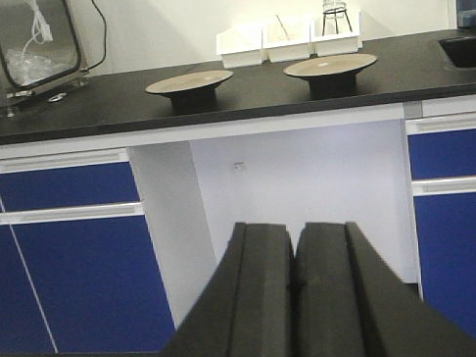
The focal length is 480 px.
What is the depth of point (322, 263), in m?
0.096
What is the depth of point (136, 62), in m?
1.914
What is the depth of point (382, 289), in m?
0.085
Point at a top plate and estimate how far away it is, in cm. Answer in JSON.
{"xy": [334, 64], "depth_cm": 120.4}
